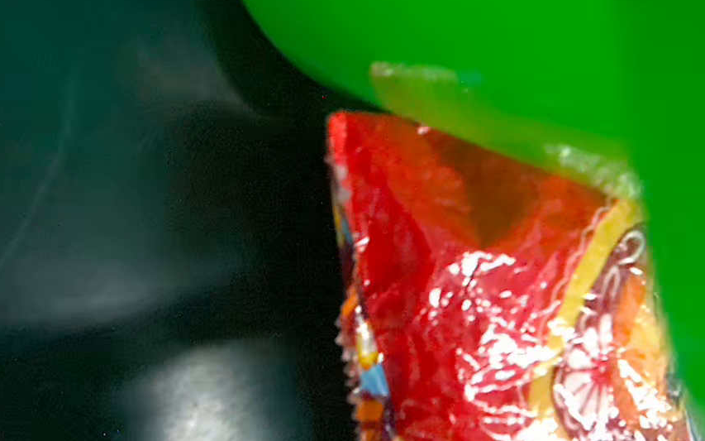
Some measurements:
Input: Estimate how far from the lens the spot at (570, 368) is. Use m. Digits only.
Output: 0.098
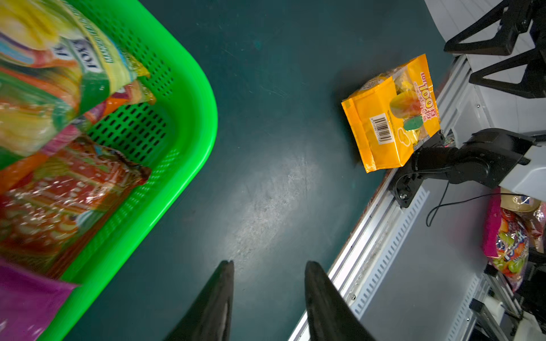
Input: Estimate how far from the lens the yellow-orange bag at (384, 118) is. Use m. Digits only.
Output: 0.293
